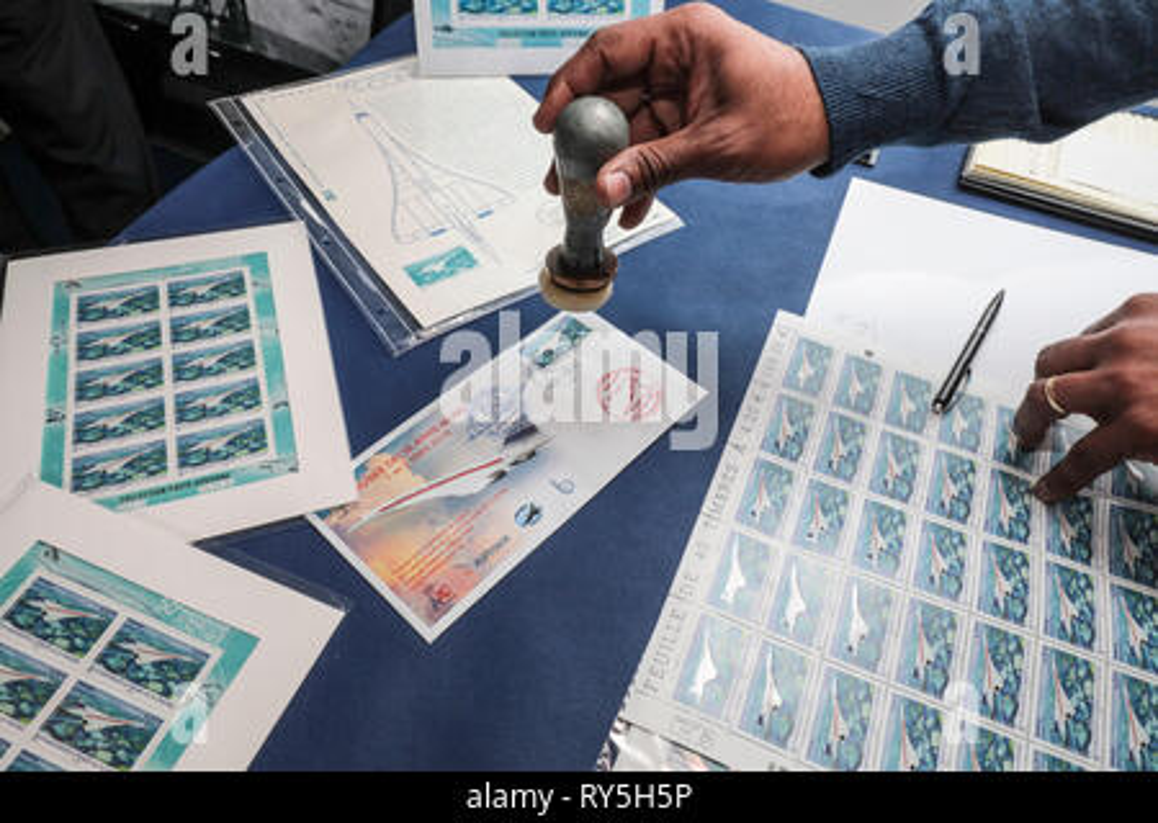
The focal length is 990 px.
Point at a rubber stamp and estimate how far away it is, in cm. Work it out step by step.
Location: (582, 207)
Opposite edges: (575, 309), (593, 99)
Size in pixels = √((593 - 575)² + (309 - 99)²) = 211 px
Real size ≈ 11.8 cm
Depth = focal length · real size / size in pixels = 990 · 11.8 / 211 = 55.4 cm
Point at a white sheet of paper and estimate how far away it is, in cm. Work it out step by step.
Location: (428, 178)
Opposite edges: (248, 96), (629, 245)
Size in pixels = √((629 - 248)² + (245 - 96)²) = 409 px
Real size ≈ 28.7 cm
Depth = focal length · real size / size in pixels = 990 · 28.7 / 409 = 69.5 cm
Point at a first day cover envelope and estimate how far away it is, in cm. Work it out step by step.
Location: (503, 464)
Opposite edges: (364, 572), (647, 351)
Size in pixels = √((647 - 364)² + (572 - 351)²) = 359 px
Real size ≈ 20.1 cm
Depth = focal length · real size / size in pixels = 990 · 20.1 / 359 = 55.4 cm
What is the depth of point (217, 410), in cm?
56.2
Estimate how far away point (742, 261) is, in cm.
67.1
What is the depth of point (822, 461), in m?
0.567
